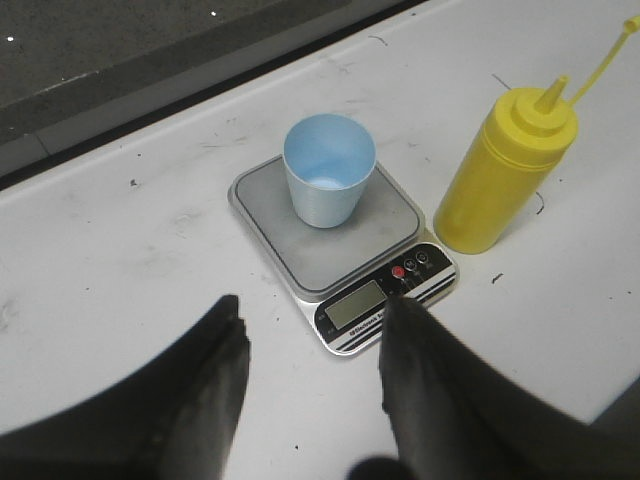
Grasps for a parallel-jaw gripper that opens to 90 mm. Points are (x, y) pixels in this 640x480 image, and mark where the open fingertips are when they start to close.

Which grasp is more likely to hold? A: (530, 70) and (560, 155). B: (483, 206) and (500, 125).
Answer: A

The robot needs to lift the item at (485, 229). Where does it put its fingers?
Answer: [[517, 68], [578, 154]]

